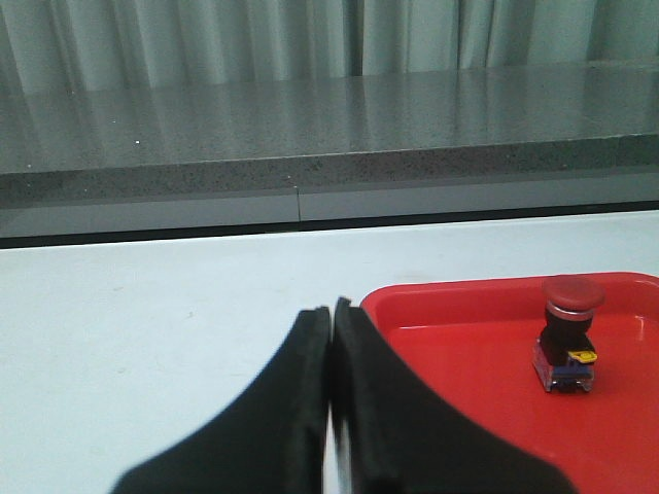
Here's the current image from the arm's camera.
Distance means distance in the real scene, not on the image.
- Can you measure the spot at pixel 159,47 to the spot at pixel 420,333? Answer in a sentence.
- The distance from the spot at pixel 159,47 to the spot at pixel 420,333 is 868 millimeters.
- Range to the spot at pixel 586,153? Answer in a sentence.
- The camera sees the spot at pixel 586,153 at a depth of 581 millimeters.
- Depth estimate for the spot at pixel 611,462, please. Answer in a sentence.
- The depth at the spot at pixel 611,462 is 302 millimeters.
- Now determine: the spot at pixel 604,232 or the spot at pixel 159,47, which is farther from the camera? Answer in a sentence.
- Depth comparison of the spot at pixel 604,232 and the spot at pixel 159,47: the farther is the spot at pixel 159,47.
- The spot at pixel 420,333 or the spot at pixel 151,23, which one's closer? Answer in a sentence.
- From the camera's viewpoint, the closer of the spot at pixel 151,23 and the spot at pixel 420,333 is the spot at pixel 420,333.
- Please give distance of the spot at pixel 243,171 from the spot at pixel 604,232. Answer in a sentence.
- Taking depth into account, the spot at pixel 243,171 and the spot at pixel 604,232 are 416 millimeters apart.
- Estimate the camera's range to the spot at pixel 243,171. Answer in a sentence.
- From the lens, the spot at pixel 243,171 is about 589 millimeters away.
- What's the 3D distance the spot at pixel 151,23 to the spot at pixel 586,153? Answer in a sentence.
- The distance of the spot at pixel 151,23 from the spot at pixel 586,153 is about 837 millimeters.
